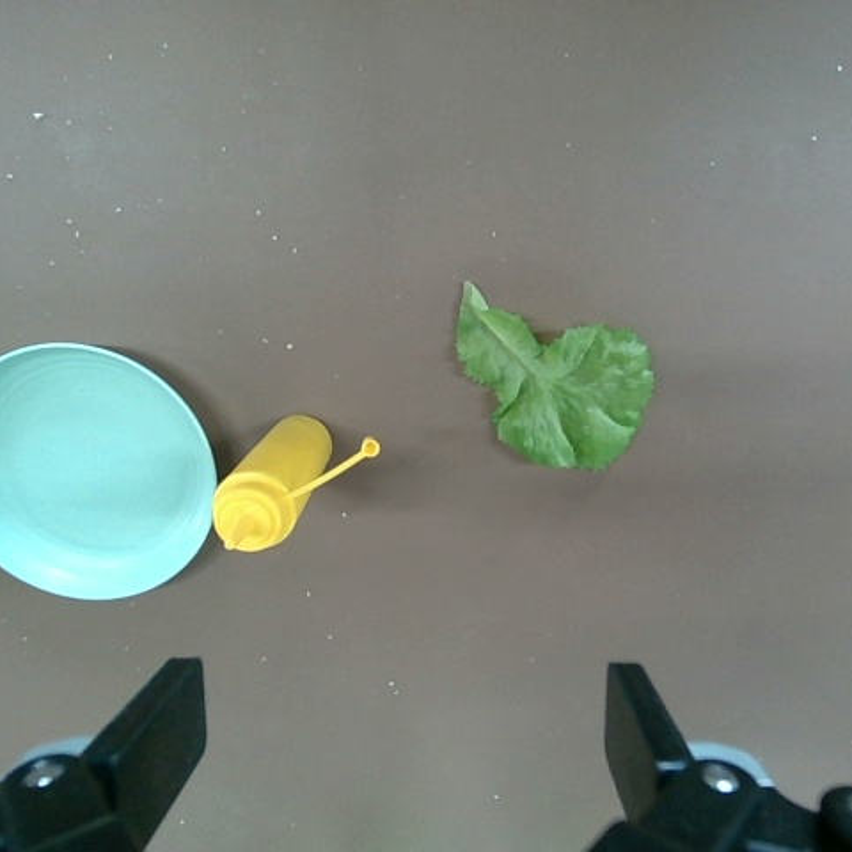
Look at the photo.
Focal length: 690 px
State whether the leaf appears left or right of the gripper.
right

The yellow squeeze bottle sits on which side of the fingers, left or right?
left

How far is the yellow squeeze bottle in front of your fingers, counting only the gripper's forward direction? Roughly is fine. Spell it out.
eight inches

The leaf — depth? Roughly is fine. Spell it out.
twenty inches

